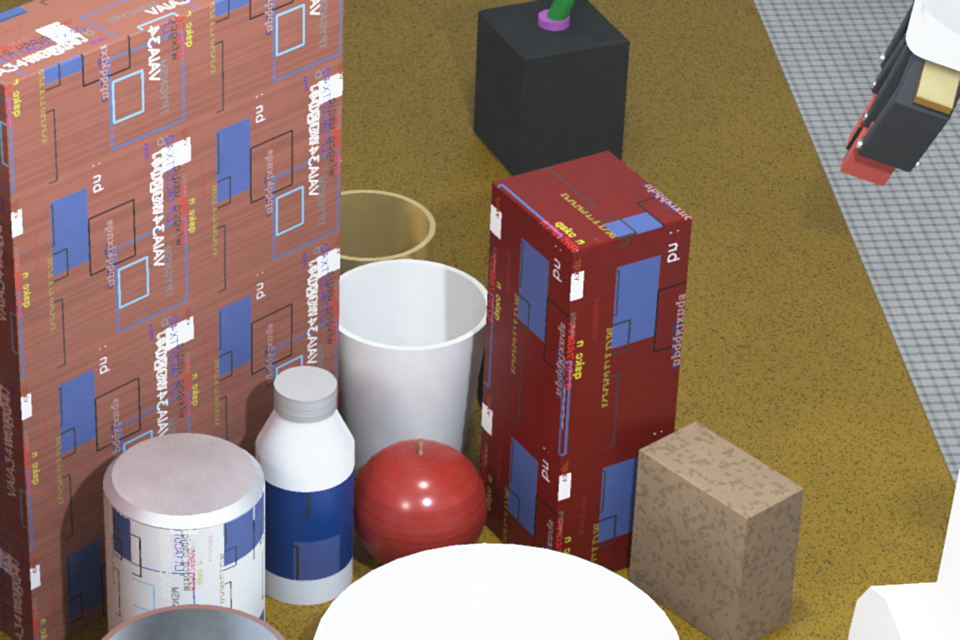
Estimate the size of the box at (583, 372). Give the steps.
True size ~ 19.9 cm
Edges: (576, 556), (593, 155)
Apparent size = sqrt((593 - 576)**2 + (556 - 155)**2) = 401 px
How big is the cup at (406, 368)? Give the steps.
True size ~ 7.1 cm
Edges: (339, 368), (479, 370)
Apparent size = sqrt((479 - 339)**2 + (370 - 368)**2) = 140 px
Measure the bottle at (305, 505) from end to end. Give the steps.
True size ~ 12.1 cm
Edges: (305, 366), (305, 604)
Apparent size = 604 - 366 = 238 px
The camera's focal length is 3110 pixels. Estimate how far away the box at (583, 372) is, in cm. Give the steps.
Distance = focal length * true size / apparent size = 3110 * 19.9 / 401 = 154.3 cm
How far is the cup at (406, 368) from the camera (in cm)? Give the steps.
Distance = focal length * true size / apparent size = 3110 * 7.1 / 140 = 157.7 cm
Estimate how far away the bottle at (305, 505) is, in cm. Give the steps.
Distance = focal length * true size / apparent size = 3110 * 12.1 / 238 = 158.1 cm
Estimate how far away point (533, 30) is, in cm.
186.6
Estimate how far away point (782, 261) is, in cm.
181.9
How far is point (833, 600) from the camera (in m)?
1.55
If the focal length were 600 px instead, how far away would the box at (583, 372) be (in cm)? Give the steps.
Distance = focal length * true size / apparent size = 600 * 19.9 / 401 = 29.8 cm
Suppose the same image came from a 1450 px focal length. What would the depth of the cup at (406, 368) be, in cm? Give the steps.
Distance = focal length * true size / apparent size = 1450 * 7.1 / 140 = 73.5 cm
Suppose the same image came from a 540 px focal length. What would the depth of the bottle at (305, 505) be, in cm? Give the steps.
Distance = focal length * true size / apparent size = 540 * 12.1 / 238 = 27.5 cm
